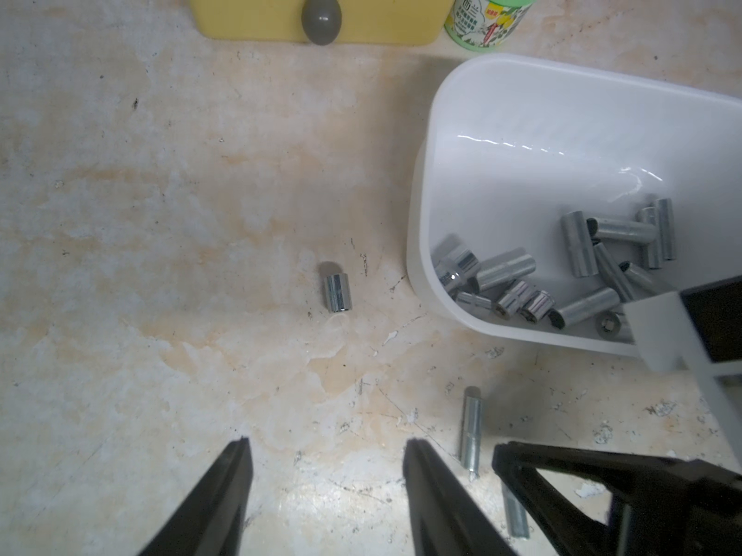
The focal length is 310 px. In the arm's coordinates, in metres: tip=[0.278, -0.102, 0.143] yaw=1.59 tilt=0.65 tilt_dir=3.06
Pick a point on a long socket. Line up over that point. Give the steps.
Long socket: pixel (603, 300)
Where the gripper would land: (321, 388)
Error right in the image ≈ 0.210 m
Error up in the image ≈ 0.058 m
Image right, in the arm's axes = (cos(yaw), sin(yaw)) = (cos(1.59), sin(1.59)) = (-0.019, 1.000)
Image up, in the arm's axes = (-sin(yaw), cos(yaw)) = (-1.000, -0.019)
Move = error right * image right + error up * image up = 0.210 * (-0.019, 1.000) + 0.058 * (-1.000, -0.019) = (-0.062, 0.209) m
New position = tip + move = (0.278, -0.102) + (-0.062, 0.209) = (0.216, 0.107) m
Distance to move = sqrt((-0.062)^2 + 0.209^2) = 0.218 m
Lined up before the move (within 0.02 m)? 0.218 >= 0.02, so no
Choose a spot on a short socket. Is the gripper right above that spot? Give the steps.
Short socket: pixel (540, 304)
Where the gripper would land: (321, 388)
Error right in the image ≈ 0.161 m
Error up in the image ≈ 0.055 m
Image right, in the arm's axes = (cos(yaw), sin(yaw)) = (cos(1.59), sin(1.59)) = (-0.019, 1.000)
Image up, in the arm's axes = (-sin(yaw), cos(yaw)) = (-1.000, -0.019)
Move = error right * image right + error up * image up = 0.161 * (-0.019, 1.000) + 0.055 * (-1.000, -0.019) = (-0.058, 0.160) m
New position = tip + move = (0.278, -0.102) + (-0.058, 0.160) = (0.220, 0.058) m
Distance to move = sqrt((-0.058)^2 + 0.160^2) = 0.170 m
Lined up (within 0.02 m)? 0.170 >= 0.02, so no
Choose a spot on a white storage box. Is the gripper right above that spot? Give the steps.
White storage box: pixel (550, 140)
Where the gripper would land: (321, 388)
Error right in the image ≈ 0.182 m
Error up in the image ≈ 0.179 m
Image right, in the arm's axes = (cos(yaw), sin(yaw)) = (cos(1.59), sin(1.59)) = (-0.019, 1.000)
Image up, in the arm's axes = (-sin(yaw), cos(yaw)) = (-1.000, -0.019)
Move = error right * image right + error up * image up = 0.182 * (-0.019, 1.000) + 0.179 * (-1.000, -0.019) = (-0.182, 0.179) m
New position = tip + move = (0.278, -0.102) + (-0.182, 0.179) = (0.096, 0.077) m
Distance to move = sqrt((-0.182)^2 + 0.179^2) = 0.255 m
Lined up (within 0.02 m)? 0.255 >= 0.02, so no
